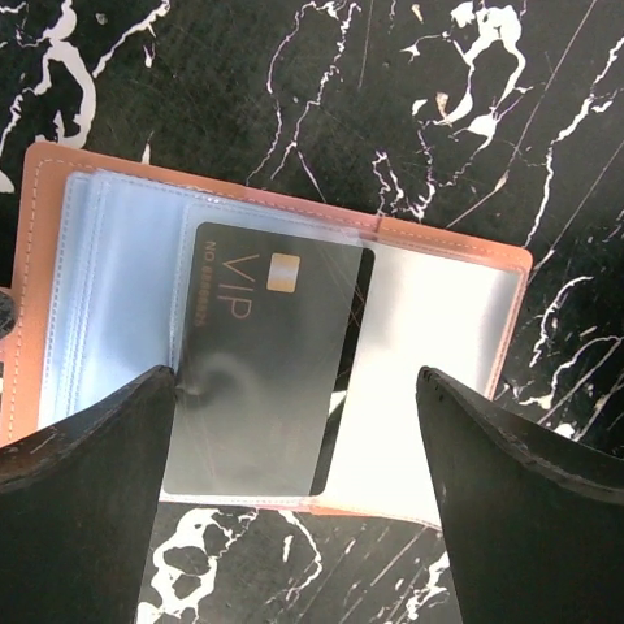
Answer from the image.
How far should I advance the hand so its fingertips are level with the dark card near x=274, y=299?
1.9 centimeters
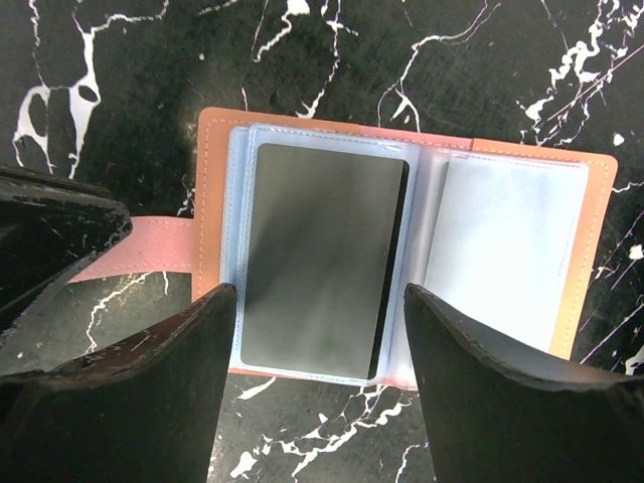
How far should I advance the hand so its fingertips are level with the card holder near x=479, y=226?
2.0 centimeters
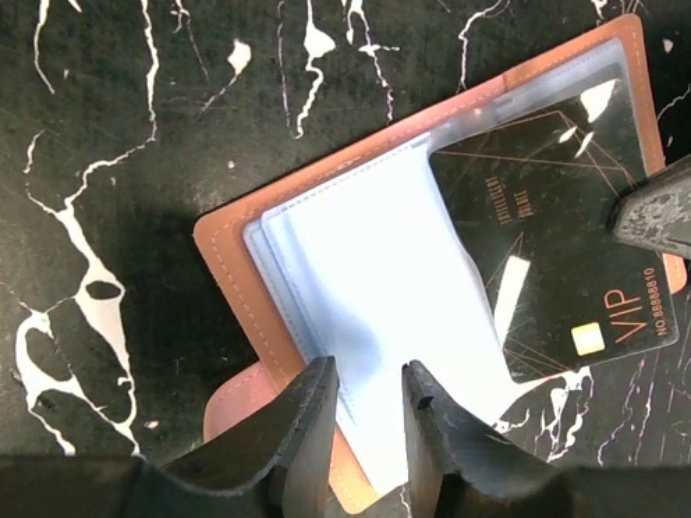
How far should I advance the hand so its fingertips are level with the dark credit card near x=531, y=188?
4.6 centimeters
